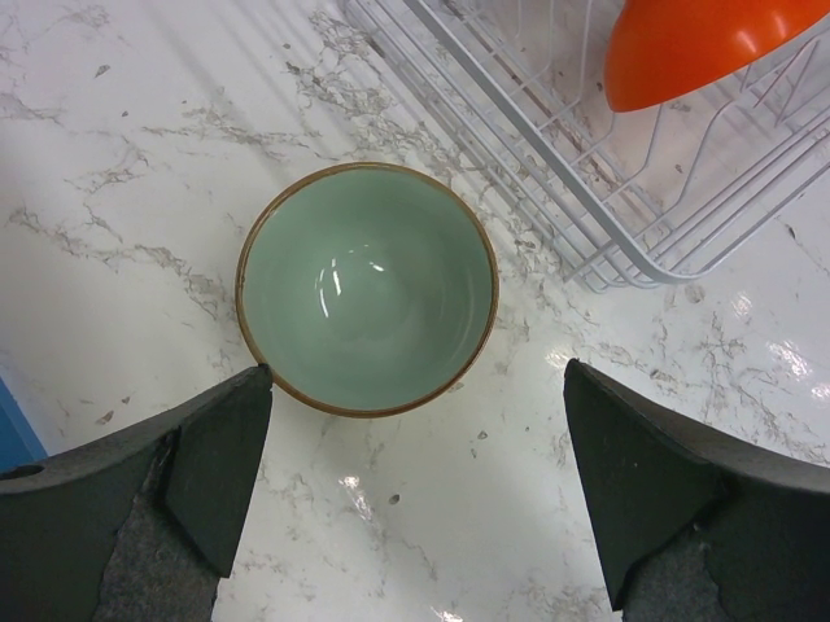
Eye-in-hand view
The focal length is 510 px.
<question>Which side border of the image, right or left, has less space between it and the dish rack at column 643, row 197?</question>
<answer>right</answer>
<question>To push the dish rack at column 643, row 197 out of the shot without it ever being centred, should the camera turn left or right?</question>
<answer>left</answer>
